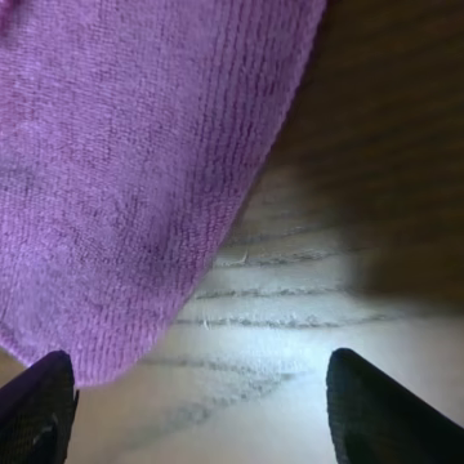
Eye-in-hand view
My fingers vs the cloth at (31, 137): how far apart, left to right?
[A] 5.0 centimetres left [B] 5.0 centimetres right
[A] 5.0 centimetres left
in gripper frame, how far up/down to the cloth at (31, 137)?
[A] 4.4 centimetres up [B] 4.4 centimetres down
[A] 4.4 centimetres up
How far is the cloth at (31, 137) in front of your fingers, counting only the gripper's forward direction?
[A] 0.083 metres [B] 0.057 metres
[B] 0.057 metres
